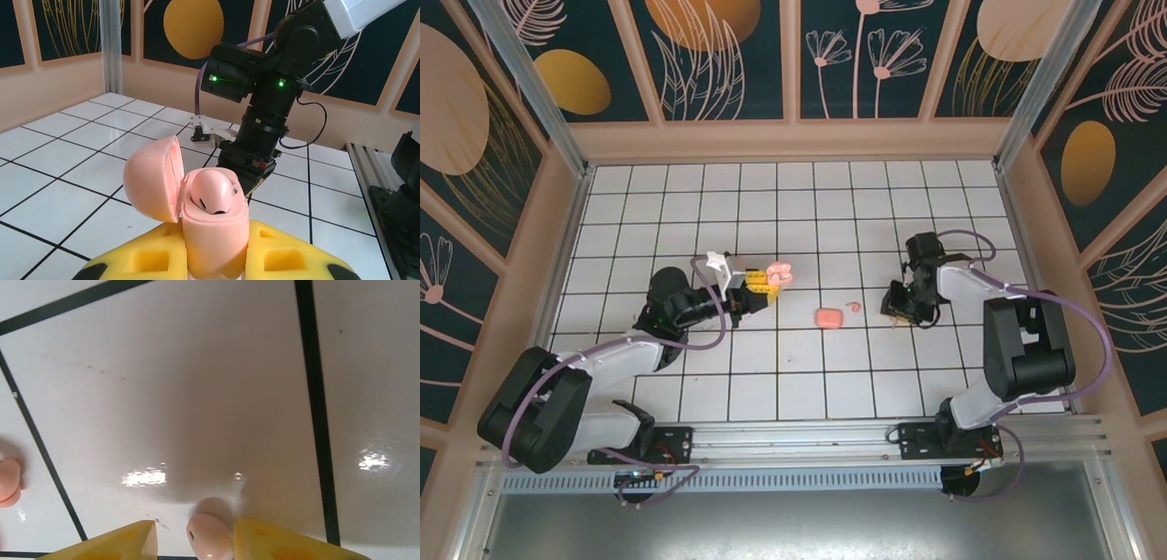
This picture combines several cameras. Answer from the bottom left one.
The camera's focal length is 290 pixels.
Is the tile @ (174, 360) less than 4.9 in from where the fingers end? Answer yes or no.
Yes
